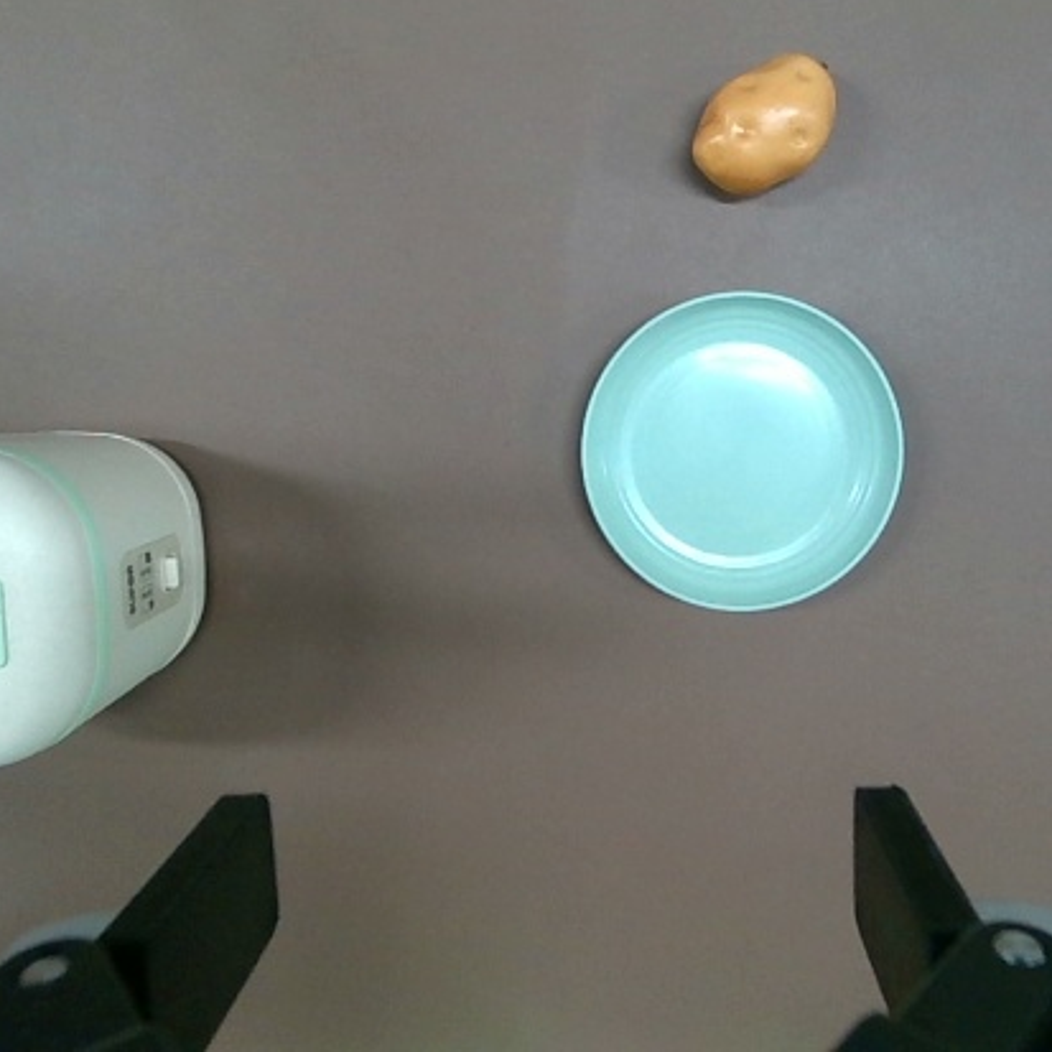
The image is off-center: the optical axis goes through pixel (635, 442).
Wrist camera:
### Suppose the camera sits at the origin with axes x right, y down, z forward. Where, in meters, is the potato?
(0.073, -0.181, 0.560)

